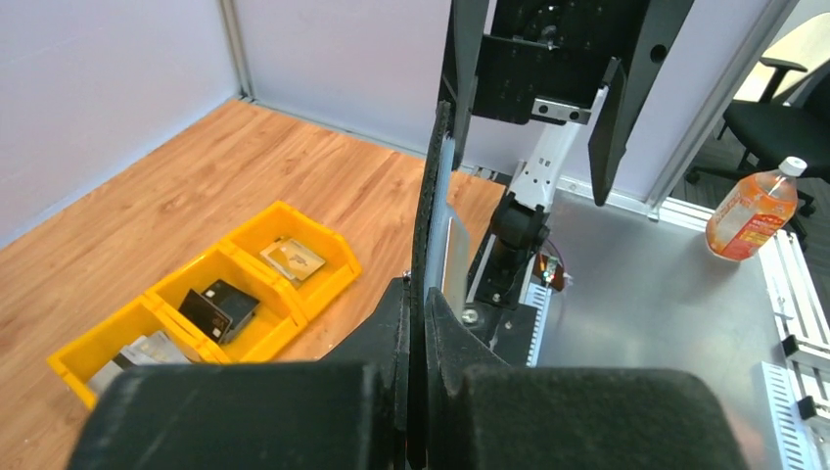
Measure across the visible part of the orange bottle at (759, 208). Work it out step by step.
Actual size ~ 10.1 cm
Edge pixels: (736, 184), (779, 228)
Size in the image = sqrt((779 - 736)**2 + (228 - 184)**2) = 62 px
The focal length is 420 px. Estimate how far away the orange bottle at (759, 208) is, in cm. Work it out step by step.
Depth = focal length * actual size / size in the image = 420 * 10.1 / 62 = 68.4 cm
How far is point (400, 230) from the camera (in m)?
0.78
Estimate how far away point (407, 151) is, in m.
1.01
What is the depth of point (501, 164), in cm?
97.3
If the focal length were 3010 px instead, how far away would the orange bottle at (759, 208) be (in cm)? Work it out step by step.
Depth = focal length * actual size / size in the image = 3010 * 10.1 / 62 = 490.3 cm
